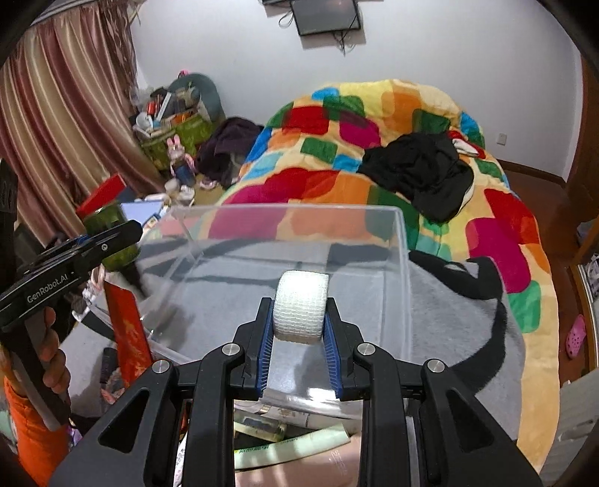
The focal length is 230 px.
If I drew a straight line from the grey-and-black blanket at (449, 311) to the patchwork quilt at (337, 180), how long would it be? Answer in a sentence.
A string stretched from the grey-and-black blanket at (449, 311) to the patchwork quilt at (337, 180) would measure 0.353 metres.
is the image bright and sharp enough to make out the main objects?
Yes, the room is well lit and the main objects are reasonably sharp.
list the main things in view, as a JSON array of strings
["black gripper jaws", "white textured roll", "clear bin", "multicoloured quilt", "bed", "black cloth", "grey and black fabric", "striped curtain", "second handheld gripper", "orange sleeve"]
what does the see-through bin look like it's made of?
clear plastic
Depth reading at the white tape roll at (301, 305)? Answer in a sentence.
The picture puts the white tape roll at (301, 305) at a depth of 0.108 metres.
